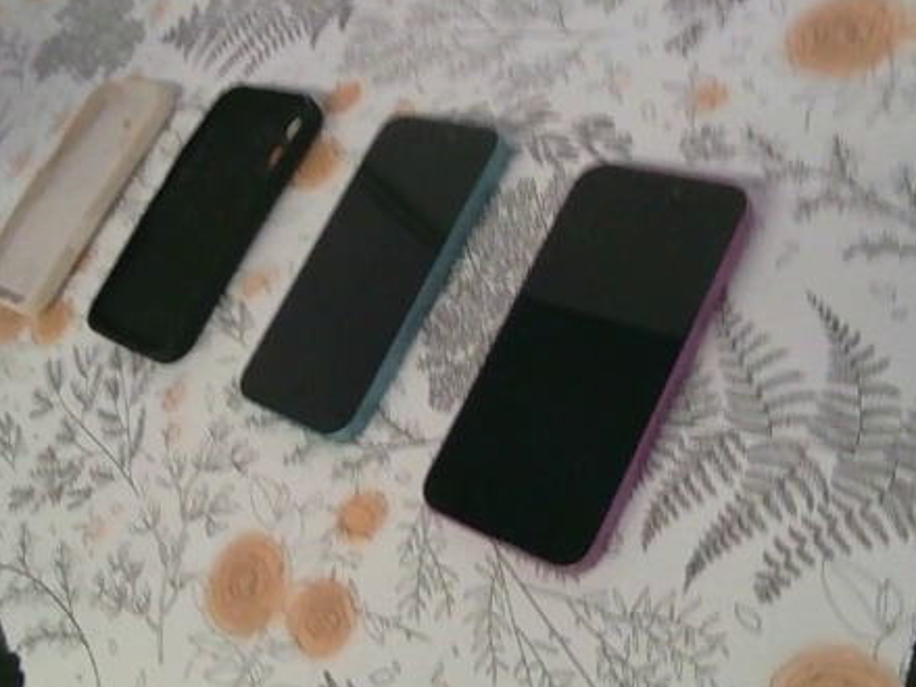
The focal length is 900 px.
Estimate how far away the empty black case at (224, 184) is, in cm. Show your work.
Actual size: about 15.2 cm
Opposite edges: (128, 347), (280, 91)
Size in the image = sqrt((280 - 128)^2 + (347 - 91)^2) = 298 px
Distance from the camera = focal length * actual size / size in the image = 900 * 15.2 / 298 = 45.9 cm
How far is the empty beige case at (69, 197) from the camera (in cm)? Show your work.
Actual size: about 15.5 cm
Opposite edges: (3, 301), (146, 78)
Size in the image = sqrt((146 - 3)^2 + (301 - 78)^2) = 265 px
Distance from the camera = focal length * actual size / size in the image = 900 * 15.5 / 265 = 52.6 cm
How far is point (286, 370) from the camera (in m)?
0.375
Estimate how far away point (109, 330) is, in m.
0.441
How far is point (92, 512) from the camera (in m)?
0.404
